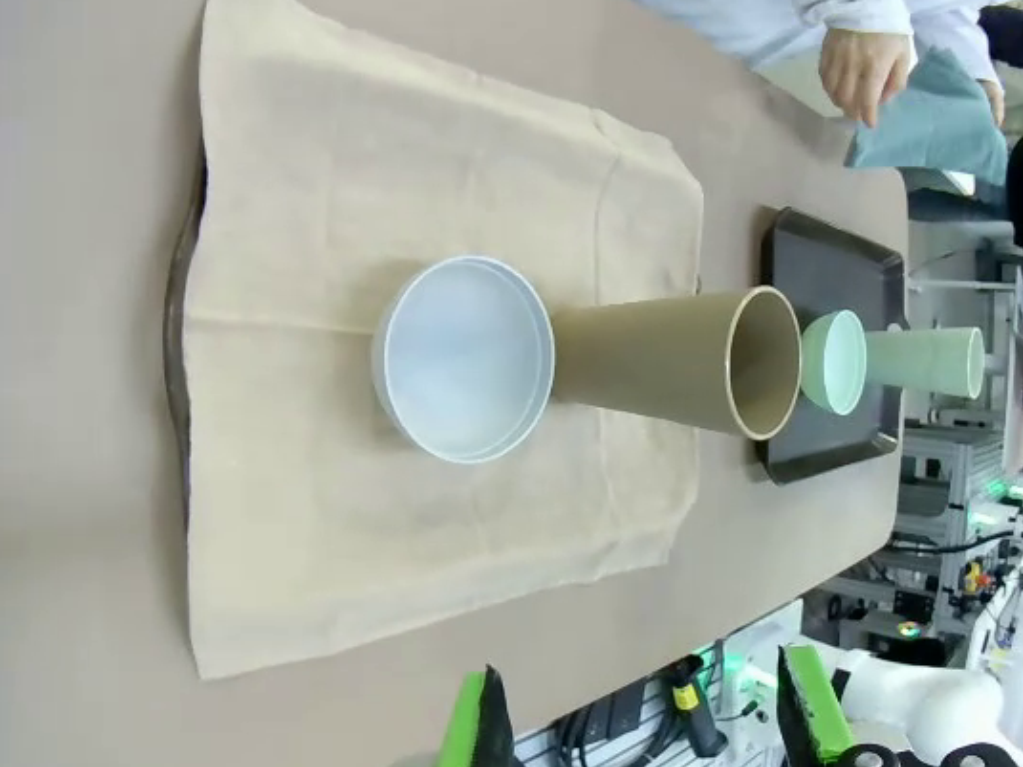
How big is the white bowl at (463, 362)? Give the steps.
Physical size: about 12.0 cm
Edges: (463, 257), (463, 463)
Size in pixels = 463 - 257 = 206 px
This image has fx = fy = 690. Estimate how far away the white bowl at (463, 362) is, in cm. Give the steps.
Depth = focal length * physical size / size in pixels = 690 * 12.0 / 206 = 40.2 cm
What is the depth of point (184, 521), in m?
0.32
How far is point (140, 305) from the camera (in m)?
0.29
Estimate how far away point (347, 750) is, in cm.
42.4
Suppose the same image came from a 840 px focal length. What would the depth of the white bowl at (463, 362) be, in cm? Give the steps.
Depth = focal length * physical size / size in pixels = 840 * 12.0 / 206 = 48.9 cm
